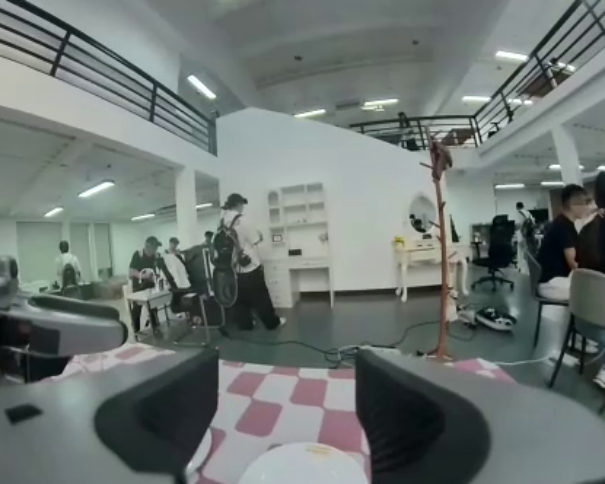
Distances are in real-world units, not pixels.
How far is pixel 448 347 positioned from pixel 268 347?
5.456ft

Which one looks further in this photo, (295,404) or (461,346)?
(461,346)

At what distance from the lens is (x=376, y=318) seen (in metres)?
2.56

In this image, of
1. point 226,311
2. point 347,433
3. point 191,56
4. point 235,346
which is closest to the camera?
point 347,433

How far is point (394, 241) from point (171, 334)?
3469 millimetres

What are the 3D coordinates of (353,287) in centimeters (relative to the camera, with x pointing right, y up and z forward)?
(84.6, -75.4, 356.5)

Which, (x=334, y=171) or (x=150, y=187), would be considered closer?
(x=334, y=171)

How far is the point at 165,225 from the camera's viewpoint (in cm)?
557.0

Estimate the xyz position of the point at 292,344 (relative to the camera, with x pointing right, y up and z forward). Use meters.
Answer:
(-0.090, -1.018, 2.057)

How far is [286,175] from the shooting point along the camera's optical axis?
370.3 cm

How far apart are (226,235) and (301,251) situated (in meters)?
1.72

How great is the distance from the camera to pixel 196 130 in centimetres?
361.0

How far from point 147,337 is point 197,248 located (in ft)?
4.40

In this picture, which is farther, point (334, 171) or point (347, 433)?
point (334, 171)

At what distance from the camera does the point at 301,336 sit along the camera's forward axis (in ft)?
7.40

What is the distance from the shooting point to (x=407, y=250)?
304.1 cm

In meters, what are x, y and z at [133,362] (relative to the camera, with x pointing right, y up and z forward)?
(-0.456, -0.332, 0.455)

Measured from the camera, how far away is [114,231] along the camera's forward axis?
4.67 m

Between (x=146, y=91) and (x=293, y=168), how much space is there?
266.5cm

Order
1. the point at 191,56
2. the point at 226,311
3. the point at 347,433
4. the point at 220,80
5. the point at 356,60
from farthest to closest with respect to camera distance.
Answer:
the point at 356,60
the point at 220,80
the point at 191,56
the point at 226,311
the point at 347,433

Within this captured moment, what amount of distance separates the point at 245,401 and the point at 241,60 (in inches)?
275.87

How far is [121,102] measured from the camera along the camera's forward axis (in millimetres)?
2078

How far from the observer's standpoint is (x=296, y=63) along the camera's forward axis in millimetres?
5208
